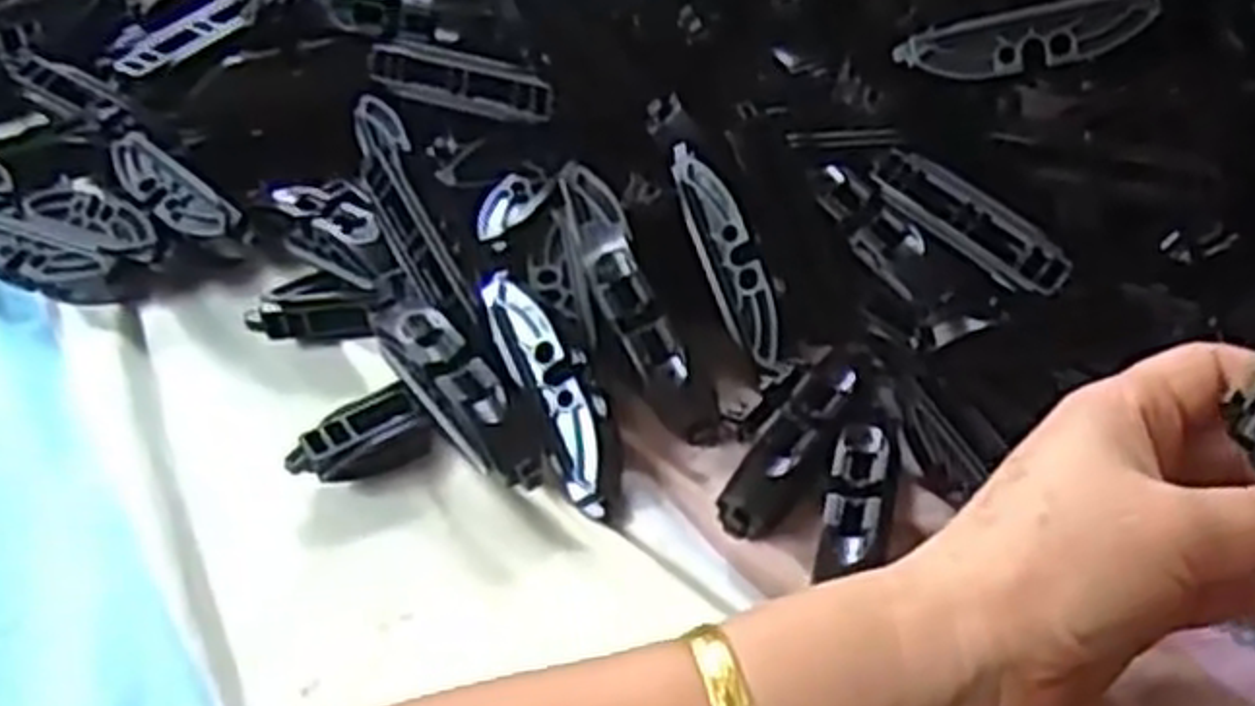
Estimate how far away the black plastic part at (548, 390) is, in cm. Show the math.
Endpoints: (494, 272), (609, 519)
Physical size ≈ 8.1 cm
Size in pixels = sqrt((609 - 494)^2 + (519 - 272)^2) = 272 px
Focal length ≈ 1320 px
Distance = focal length * physical size / size in pixels = 1320 * 8.1 / 272 = 39.3 cm
